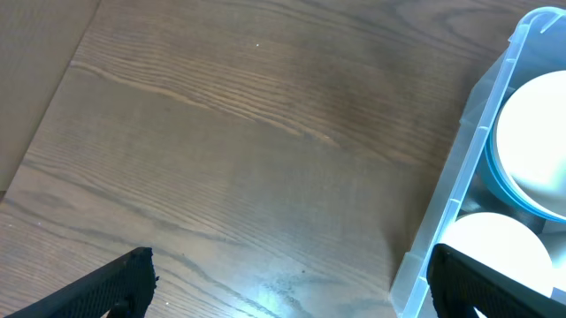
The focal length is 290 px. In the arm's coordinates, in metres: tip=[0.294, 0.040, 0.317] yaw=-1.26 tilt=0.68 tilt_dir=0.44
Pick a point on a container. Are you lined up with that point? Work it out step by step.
Container: pixel (533, 56)
Going straight down, the gripper lands at: (305, 232)
Error right in the image: about 0.288 m
Error up in the image: about 0.219 m
Image right, in the arm's axes = (cos(yaw), sin(yaw)) = (cos(-1.26), sin(-1.26)) = (0.306, -0.952)
Image up, in the arm's axes = (-sin(yaw), cos(yaw)) = (0.952, 0.306)
Move = error right * image right + error up * image up = 0.288 * (0.306, -0.952) + 0.219 * (0.952, 0.306) = (0.297, -0.207) m
Target = tip + move = (0.294, 0.040) + (0.297, -0.207) = (0.591, -0.167) m
Length of the move = sqrt(0.297^2 + (-0.207)^2) = 0.362 m
Lined up (within 0.02 m)? 0.362 >= 0.02, so no
